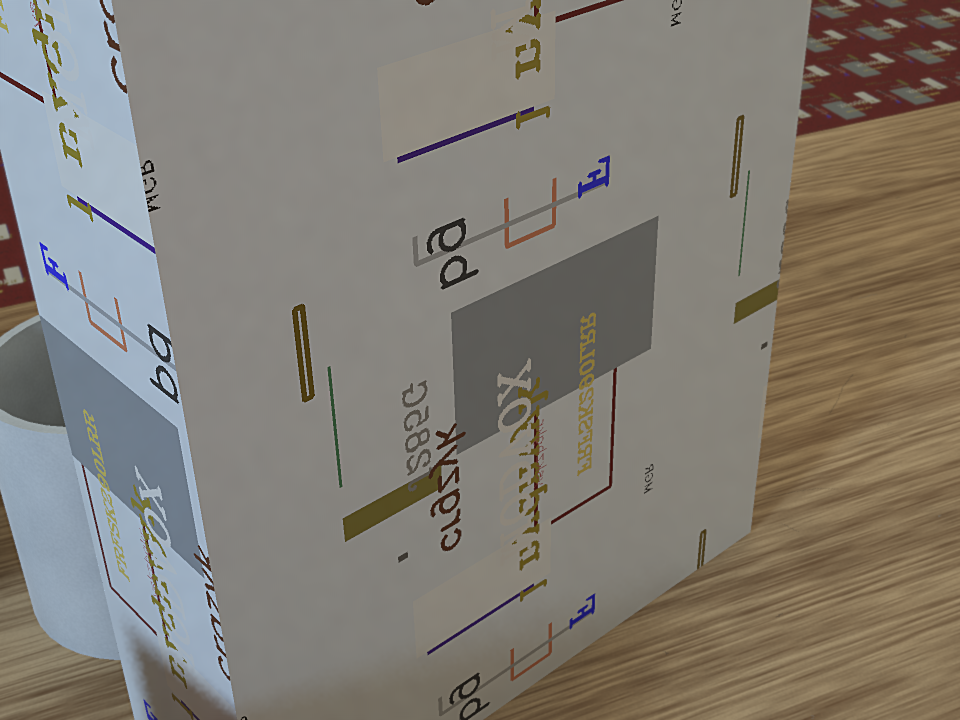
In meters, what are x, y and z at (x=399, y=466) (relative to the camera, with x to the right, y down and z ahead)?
(-0.017, 0.023, 0.283)

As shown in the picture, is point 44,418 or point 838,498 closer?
point 44,418

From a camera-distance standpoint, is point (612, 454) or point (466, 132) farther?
point (612, 454)

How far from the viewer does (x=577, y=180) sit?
28.5cm

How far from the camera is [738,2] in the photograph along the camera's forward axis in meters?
0.298

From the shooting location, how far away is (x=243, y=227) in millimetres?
230

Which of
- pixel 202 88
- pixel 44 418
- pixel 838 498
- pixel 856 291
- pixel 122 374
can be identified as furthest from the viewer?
pixel 856 291

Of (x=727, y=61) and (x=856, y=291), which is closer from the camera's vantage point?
(x=727, y=61)

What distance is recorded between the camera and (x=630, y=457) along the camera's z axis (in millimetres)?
343

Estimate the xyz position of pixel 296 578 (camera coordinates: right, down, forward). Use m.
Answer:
(-0.038, 0.045, 0.275)

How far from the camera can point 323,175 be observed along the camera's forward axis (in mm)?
238

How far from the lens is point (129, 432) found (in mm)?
263

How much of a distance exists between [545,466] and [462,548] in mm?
29

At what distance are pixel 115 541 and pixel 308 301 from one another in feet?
0.288

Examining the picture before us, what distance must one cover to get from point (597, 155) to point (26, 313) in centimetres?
31.8

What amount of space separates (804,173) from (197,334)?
44.4 cm

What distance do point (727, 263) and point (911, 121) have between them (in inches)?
14.86

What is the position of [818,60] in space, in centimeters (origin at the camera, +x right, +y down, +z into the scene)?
(72.4, -64.0, 284.4)

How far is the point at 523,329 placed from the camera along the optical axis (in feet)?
0.961

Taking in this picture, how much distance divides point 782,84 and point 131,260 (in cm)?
17.0

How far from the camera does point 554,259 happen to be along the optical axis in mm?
291

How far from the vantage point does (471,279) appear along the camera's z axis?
0.275 metres

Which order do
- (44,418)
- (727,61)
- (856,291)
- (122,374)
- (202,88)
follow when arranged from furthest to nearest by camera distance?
(856,291) → (44,418) → (727,61) → (122,374) → (202,88)
